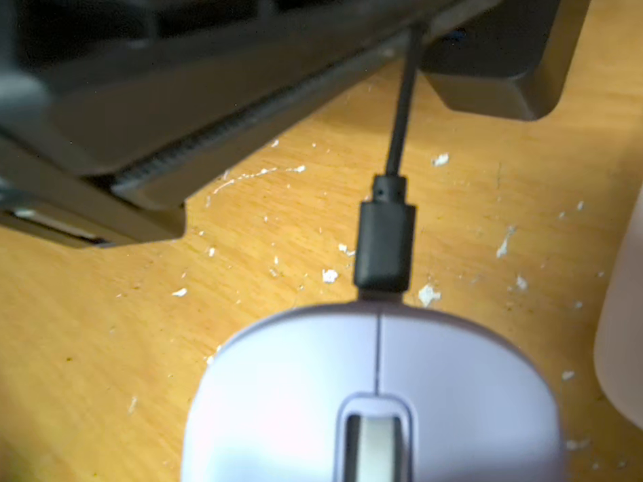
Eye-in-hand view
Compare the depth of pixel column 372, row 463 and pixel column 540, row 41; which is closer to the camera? pixel column 372, row 463
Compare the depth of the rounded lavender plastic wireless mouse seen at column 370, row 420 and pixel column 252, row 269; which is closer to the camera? the rounded lavender plastic wireless mouse seen at column 370, row 420
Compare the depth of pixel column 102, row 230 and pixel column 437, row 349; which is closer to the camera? pixel column 437, row 349
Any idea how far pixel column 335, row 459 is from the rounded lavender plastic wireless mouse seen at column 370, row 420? approximately 0.7 centimeters
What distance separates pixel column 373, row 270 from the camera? approximately 8.1 centimeters
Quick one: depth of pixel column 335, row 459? approximately 6.5 centimeters
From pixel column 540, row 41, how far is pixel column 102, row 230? approximately 13.3 centimeters
